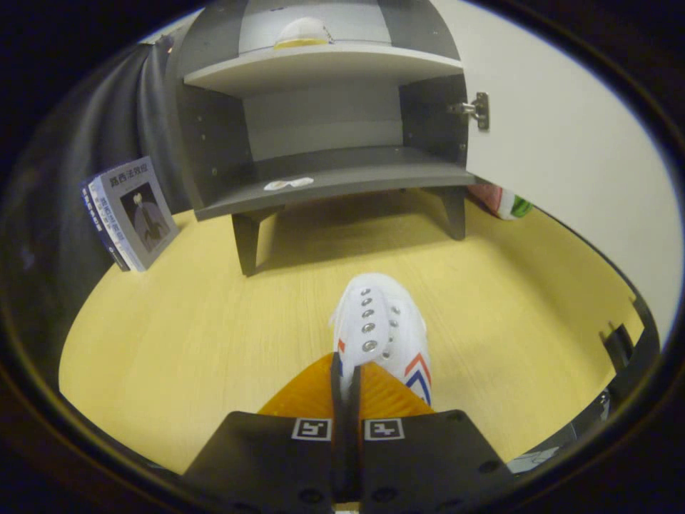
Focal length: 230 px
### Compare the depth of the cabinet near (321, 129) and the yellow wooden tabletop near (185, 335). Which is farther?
The cabinet.

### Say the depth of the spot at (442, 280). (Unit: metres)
0.291 metres.

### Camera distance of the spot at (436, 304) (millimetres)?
260 millimetres.

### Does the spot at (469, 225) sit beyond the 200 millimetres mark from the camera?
Yes.

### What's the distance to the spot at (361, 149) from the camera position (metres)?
0.441 metres.

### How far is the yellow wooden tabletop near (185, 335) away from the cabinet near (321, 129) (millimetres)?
507 millimetres.

